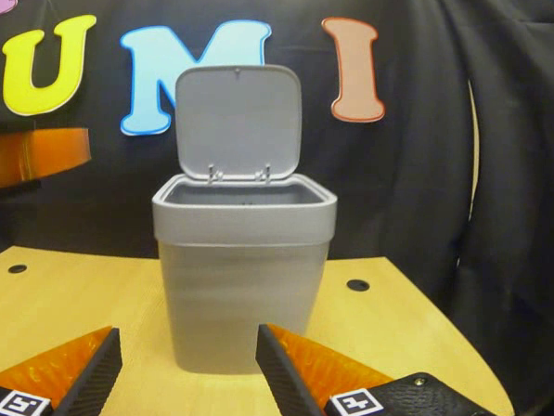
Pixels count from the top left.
Judge whether the grey desktop bin near [238, 279] lies more than 20cm away from the camera. Answer yes or no.
Yes

which is nearer, the spot at [170, 221] or the spot at [283, 86]
The spot at [170, 221]

How far is the spot at [96, 187] from me, looking through this camera (cm)?
Roughly 61.5cm

Now determine: the spot at [179, 251] or the spot at [187, 28], which is farther from the camera?
The spot at [187, 28]

What's the distance to the spot at [328, 278] from the camera position (cm)?
Roughly 65.5cm

Find the distance between the spot at [304, 160] and the camera. Measure in cm.
Roughly 68.9cm

